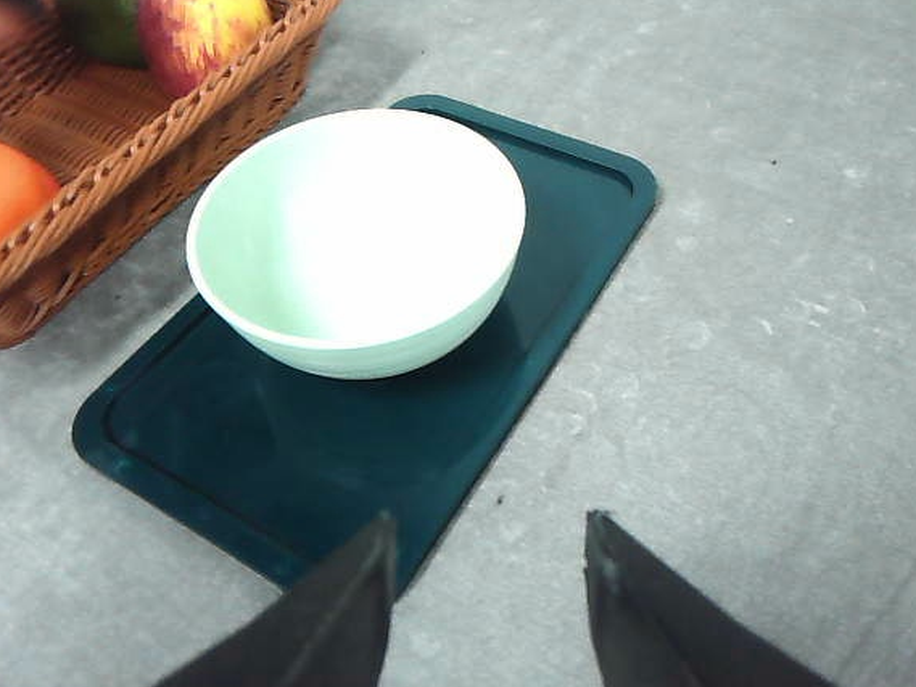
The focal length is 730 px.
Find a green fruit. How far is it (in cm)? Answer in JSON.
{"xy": [95, 7], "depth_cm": 39.6}
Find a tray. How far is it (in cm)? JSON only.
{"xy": [274, 460], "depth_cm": 29.6}
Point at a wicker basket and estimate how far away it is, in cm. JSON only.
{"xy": [127, 152], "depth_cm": 32.0}
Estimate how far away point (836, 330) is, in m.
0.325
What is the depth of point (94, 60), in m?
0.446
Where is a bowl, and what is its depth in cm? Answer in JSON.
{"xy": [353, 243], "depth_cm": 33.9}
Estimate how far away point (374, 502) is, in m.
0.283
